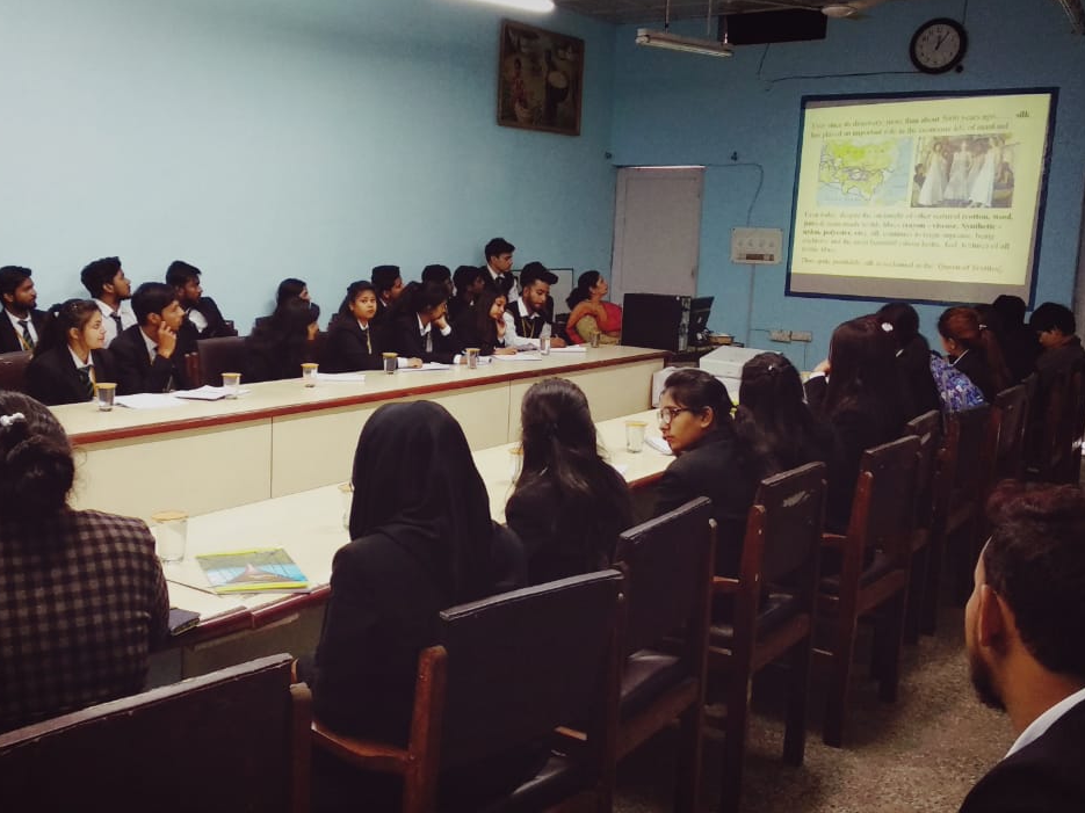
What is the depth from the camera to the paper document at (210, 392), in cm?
469.1
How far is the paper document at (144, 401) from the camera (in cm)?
446.1
